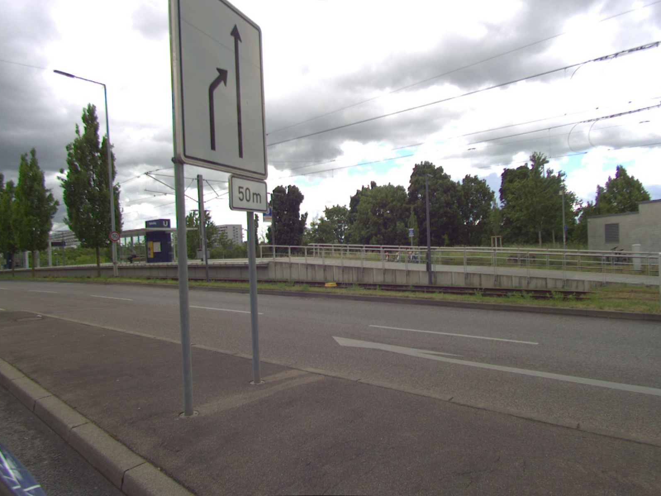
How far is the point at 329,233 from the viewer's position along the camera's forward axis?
43924 millimetres

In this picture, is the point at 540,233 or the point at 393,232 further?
the point at 393,232

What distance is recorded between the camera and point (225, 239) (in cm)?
5079

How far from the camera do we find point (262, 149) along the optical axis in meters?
4.26

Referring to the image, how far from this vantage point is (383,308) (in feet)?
34.1

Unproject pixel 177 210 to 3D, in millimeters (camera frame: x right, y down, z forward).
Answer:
(-1264, -298, 3378)

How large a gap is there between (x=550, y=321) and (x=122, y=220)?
2601 cm

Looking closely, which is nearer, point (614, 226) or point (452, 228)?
point (614, 226)

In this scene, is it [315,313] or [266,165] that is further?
[315,313]

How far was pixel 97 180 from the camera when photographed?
82.9 ft

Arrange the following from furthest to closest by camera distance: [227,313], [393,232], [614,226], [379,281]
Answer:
[393,232]
[614,226]
[379,281]
[227,313]

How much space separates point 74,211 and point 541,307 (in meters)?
25.6

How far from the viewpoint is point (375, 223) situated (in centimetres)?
4363

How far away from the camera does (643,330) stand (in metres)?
7.10

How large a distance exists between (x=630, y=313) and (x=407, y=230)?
101ft

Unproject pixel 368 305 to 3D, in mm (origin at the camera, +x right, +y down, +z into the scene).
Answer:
(1025, 1512, 11181)

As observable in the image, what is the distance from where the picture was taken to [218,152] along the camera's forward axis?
3.72 metres

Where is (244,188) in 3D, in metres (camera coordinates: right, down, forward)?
(-0.86, -0.58, 4.14)

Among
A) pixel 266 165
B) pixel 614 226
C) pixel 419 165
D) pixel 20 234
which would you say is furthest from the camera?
pixel 419 165

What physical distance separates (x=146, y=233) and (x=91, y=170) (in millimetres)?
9742

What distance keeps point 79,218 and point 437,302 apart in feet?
75.0

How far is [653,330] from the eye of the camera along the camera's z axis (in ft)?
23.4

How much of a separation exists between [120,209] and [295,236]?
31.9 meters
